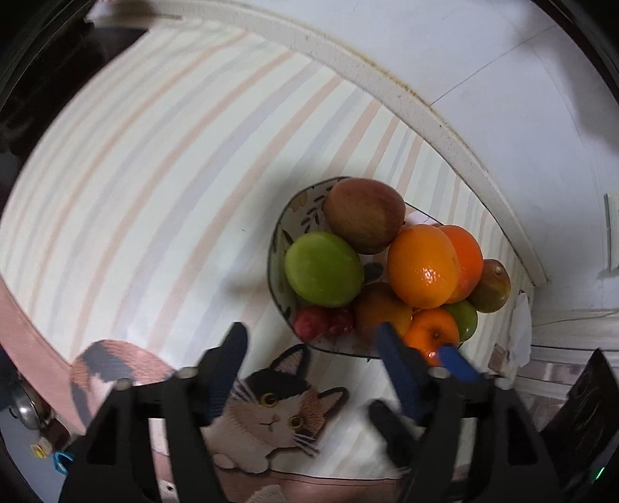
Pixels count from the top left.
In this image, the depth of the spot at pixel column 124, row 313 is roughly 16 cm.
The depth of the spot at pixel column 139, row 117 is 17 cm.
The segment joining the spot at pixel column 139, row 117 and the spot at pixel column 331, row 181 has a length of 22 cm.
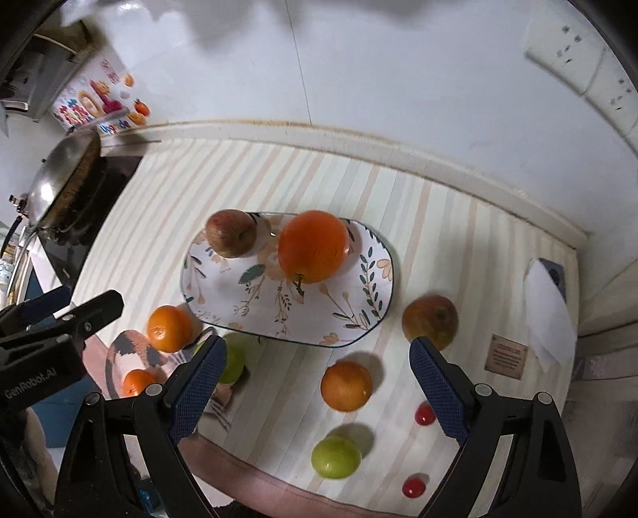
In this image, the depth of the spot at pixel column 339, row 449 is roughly 20 cm.
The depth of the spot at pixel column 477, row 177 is 29 cm.
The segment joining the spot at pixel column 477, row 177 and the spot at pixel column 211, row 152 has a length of 48 cm.
